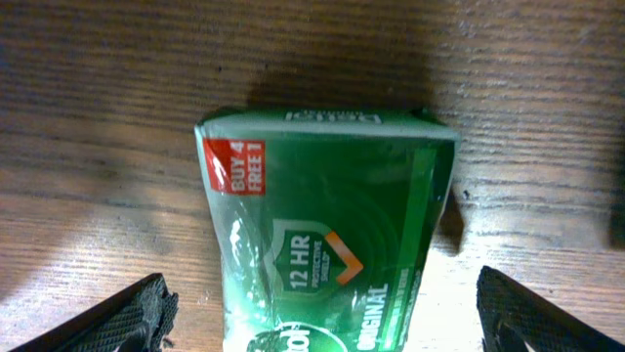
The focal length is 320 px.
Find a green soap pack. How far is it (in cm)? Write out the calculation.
Position in the image: (326, 179)
Edge pixels: (216, 230), (433, 230)
Size in the image = 433 - 216 = 217 px
Physical size ≈ 4.8 cm
Depth = focal length × physical size / size in the image = 320 × 4.8 / 217 = 7.1 cm
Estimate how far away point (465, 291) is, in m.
0.11
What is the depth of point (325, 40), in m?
0.08
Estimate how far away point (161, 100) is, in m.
0.09
